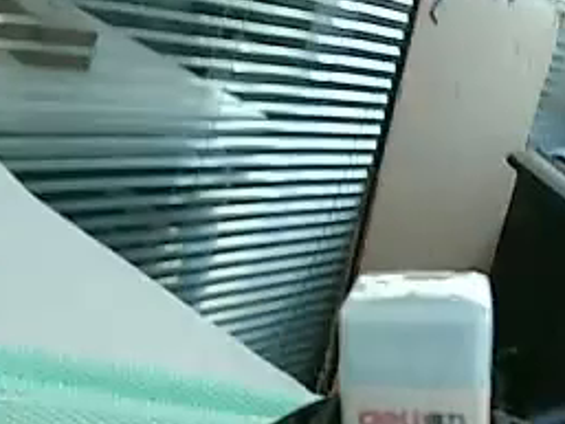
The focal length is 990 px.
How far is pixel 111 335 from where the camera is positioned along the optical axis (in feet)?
2.243

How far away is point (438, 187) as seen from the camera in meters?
1.320

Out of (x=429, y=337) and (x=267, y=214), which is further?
(x=267, y=214)

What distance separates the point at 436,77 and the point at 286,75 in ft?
0.628

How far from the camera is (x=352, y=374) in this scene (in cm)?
12.1

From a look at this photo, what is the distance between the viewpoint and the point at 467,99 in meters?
1.293

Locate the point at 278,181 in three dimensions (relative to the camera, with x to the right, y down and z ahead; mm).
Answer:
(-5, -37, 1226)

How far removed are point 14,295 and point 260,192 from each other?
1.784 feet

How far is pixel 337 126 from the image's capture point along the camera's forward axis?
126.9 cm

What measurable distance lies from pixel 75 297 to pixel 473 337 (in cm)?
62.1

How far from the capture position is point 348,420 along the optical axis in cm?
12.2

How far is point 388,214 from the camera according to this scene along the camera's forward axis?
125.5cm

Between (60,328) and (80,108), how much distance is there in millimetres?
356

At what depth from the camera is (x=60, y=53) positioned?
941 mm

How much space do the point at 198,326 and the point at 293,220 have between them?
552 millimetres

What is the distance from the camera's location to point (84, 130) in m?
0.997

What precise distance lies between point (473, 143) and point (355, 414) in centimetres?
125.8

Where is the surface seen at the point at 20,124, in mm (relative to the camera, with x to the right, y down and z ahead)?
(-228, -77, 943)

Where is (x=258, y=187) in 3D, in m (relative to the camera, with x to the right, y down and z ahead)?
(-0.028, -0.029, 1.209)
